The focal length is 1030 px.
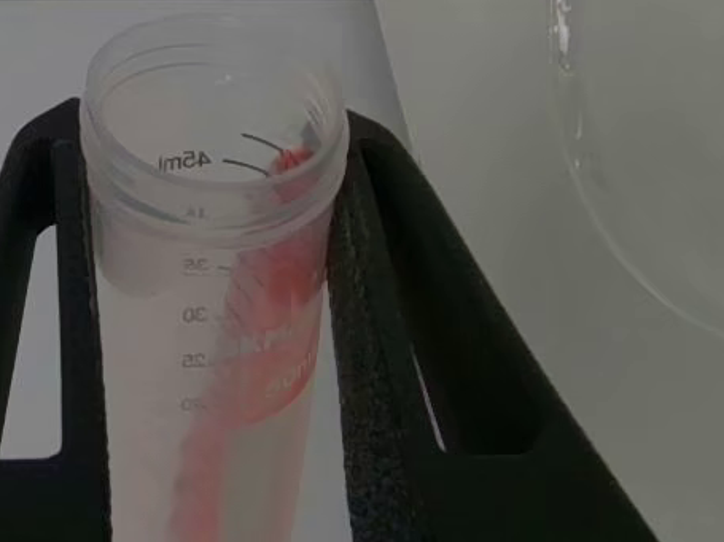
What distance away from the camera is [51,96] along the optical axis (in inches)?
15.20

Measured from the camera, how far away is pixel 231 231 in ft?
0.370

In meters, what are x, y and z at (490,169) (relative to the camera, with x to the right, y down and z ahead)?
(0.046, -0.039, 0.405)

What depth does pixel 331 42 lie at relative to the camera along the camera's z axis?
447 mm

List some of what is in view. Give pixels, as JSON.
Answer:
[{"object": "clear test tube", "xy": [218, 363]}]

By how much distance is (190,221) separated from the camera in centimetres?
11.2

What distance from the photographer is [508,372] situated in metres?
0.093

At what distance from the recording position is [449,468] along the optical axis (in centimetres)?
8.2

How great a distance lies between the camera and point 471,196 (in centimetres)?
42.3

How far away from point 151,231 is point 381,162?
0.028 metres

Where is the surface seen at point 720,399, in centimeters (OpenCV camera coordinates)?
(9.3, 3.4, 30.8)

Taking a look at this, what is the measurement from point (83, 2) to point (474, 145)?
0.548 ft

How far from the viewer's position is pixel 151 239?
114mm

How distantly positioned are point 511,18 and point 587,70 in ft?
0.728
